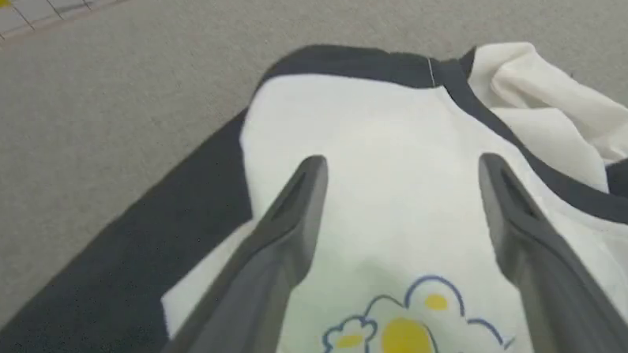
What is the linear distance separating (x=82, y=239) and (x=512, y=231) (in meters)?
0.206

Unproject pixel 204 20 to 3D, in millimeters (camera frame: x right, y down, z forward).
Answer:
(-76, -111, 285)

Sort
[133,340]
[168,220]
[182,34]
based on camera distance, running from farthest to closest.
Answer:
[182,34] > [168,220] > [133,340]

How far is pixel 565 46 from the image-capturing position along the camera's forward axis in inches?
10.63

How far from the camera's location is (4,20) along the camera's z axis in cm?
72.0

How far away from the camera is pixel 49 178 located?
0.233m

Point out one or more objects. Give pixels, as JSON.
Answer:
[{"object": "black neckband", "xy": [391, 65]}]

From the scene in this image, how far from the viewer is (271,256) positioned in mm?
84

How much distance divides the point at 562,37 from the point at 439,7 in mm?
102

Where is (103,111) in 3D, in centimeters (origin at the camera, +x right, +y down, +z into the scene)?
(-12.2, -3.9, 25.1)

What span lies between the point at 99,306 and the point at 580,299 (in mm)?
202

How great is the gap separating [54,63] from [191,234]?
0.515 feet

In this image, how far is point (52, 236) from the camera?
0.713ft

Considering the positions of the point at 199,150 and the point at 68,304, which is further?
the point at 199,150

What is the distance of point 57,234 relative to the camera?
0.218 meters

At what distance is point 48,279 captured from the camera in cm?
20.9

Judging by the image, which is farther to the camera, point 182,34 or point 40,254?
point 182,34

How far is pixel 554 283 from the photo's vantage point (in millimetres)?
66
